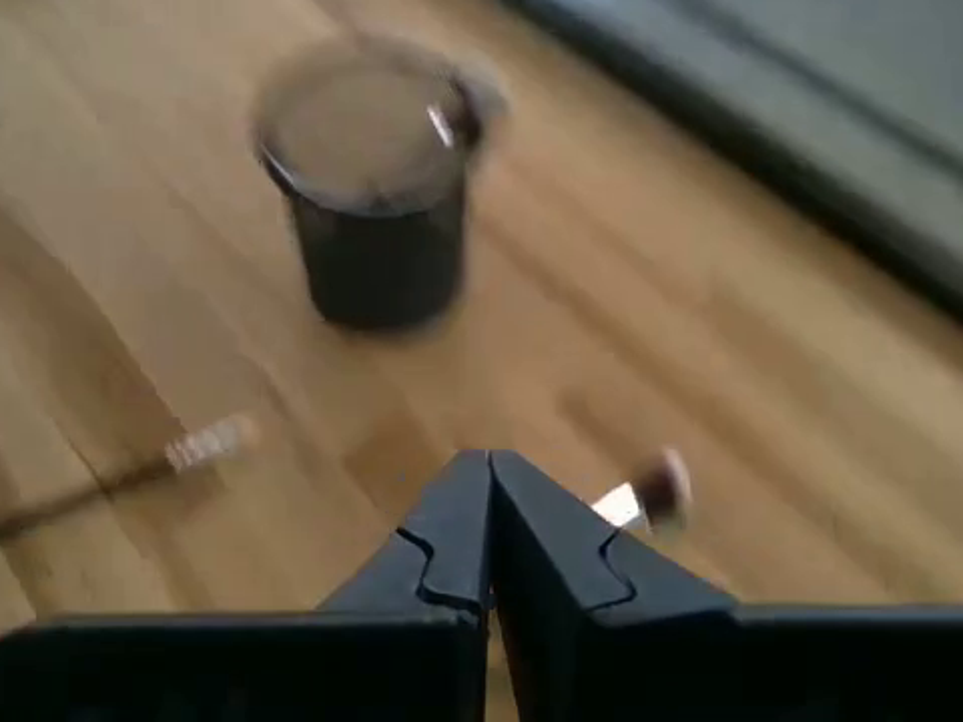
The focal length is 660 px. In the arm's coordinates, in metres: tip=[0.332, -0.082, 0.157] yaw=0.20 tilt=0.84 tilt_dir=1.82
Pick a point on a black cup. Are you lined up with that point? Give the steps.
Black cup: pixel (370, 153)
Going straight down, the gripper lands at: (483, 605)
Gap right in the image: about -0.043 m
Gap up in the image: about 0.169 m
Image right, in the arm's axes = (cos(yaw), sin(yaw)) = (cos(0.20), sin(0.20)) = (0.980, 0.199)
Image up, in the arm's axes = (-sin(yaw), cos(yaw)) = (-0.199, 0.980)
Move = gap right * image right + gap up * image up = -0.043 * (0.980, 0.199) + 0.169 * (-0.199, 0.980) = (-0.076, 0.157) m
Target = tip + move = (0.332, -0.082) + (-0.076, 0.157) = (0.256, 0.075) m
Length of the move = sqrt((-0.076)^2 + 0.157^2) = 0.174 m
Lined up (within 0.02 m)? 0.174 >= 0.02, so no
